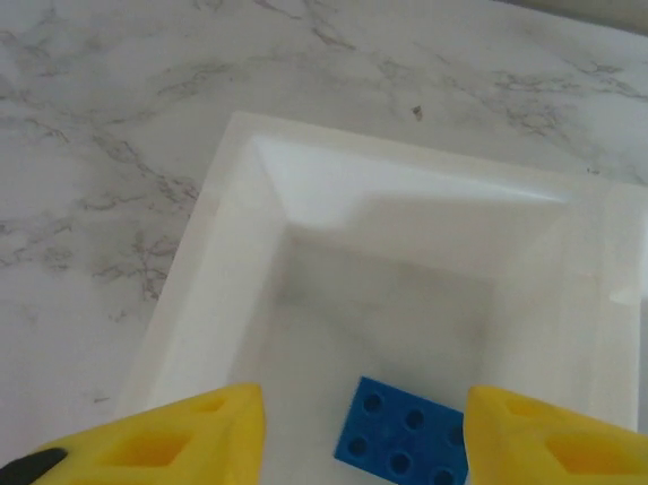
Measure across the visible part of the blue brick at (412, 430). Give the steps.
Physical size ≈ 3.1 cm
Endpoints: (394, 482), (424, 399)
Size in the image = sqrt((424 - 394)^2 + (482 - 399)^2) = 88 px
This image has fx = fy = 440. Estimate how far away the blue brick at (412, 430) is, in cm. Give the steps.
Depth = focal length * physical size / size in the image = 440 * 3.1 / 88 = 15.5 cm
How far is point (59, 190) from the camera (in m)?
0.23
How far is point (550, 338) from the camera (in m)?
0.13
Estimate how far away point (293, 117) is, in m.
0.24
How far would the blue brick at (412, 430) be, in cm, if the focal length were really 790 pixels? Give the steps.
Depth = focal length * physical size / size in the image = 790 * 3.1 / 88 = 27.8 cm
